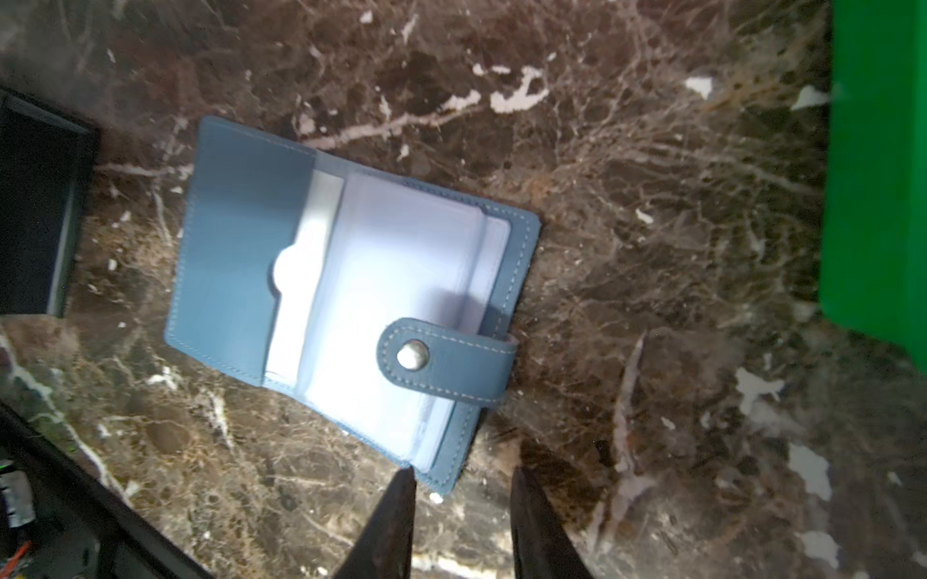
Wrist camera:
**Question:** In image space from the wrist cam, does the gripper go up or down toward the card holder at (256, 173)?
**Answer:** up

**Question:** how much do we shift the wrist sideways to center the fingers on the card holder at (256, 173)
I need it in cm.
**Answer:** left 8.9 cm

**Question:** Moving forward 6 cm along where it's aimed, does the hand stay short of the card holder at (256, 173)? Write 1 for yes and 0 for no.
**Answer:** 1

